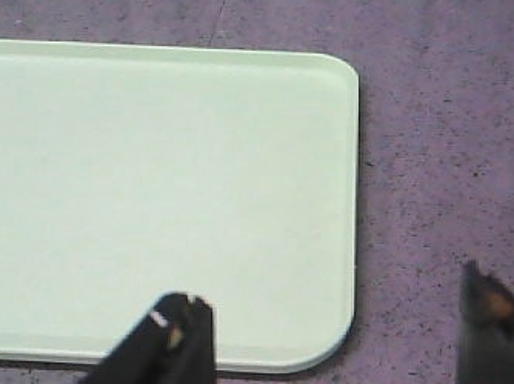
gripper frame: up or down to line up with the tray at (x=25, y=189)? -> down
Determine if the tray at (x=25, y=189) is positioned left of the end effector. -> Yes.
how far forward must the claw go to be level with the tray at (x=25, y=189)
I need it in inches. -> 11.6
